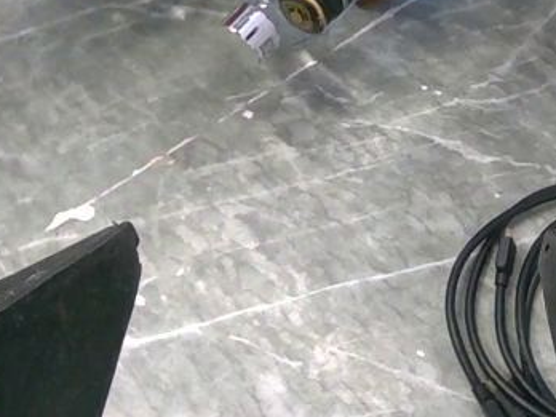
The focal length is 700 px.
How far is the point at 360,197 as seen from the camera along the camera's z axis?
16.99 inches

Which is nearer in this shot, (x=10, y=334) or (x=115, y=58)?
(x=10, y=334)

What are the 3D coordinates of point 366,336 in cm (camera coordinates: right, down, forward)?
(5.1, 7.1, 39.1)

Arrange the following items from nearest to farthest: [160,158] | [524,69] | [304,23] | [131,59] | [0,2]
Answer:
1. [304,23]
2. [524,69]
3. [160,158]
4. [131,59]
5. [0,2]

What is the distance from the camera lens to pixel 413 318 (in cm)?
38.8

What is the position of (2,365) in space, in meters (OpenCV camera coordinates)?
(-0.037, 0.021, 0.102)

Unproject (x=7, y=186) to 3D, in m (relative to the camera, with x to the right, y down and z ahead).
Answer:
(-0.185, -0.017, 0.504)

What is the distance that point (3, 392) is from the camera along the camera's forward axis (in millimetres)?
102

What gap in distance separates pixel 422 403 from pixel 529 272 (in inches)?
3.65

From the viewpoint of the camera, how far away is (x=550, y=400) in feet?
1.121

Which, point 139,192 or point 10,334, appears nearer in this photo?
point 10,334

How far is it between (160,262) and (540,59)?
282mm

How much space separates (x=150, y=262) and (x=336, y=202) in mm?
121

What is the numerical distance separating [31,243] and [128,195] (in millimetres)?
69

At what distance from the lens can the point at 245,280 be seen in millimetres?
425

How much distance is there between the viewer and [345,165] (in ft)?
1.460

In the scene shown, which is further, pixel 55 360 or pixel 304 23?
pixel 304 23

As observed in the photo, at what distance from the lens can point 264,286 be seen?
1.379 feet

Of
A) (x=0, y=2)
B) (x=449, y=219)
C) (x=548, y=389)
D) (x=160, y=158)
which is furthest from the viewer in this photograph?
(x=0, y=2)

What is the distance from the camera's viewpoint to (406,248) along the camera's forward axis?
0.408 meters

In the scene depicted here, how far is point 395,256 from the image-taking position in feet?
1.337

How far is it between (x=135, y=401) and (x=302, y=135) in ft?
0.629

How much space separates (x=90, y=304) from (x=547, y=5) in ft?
1.421
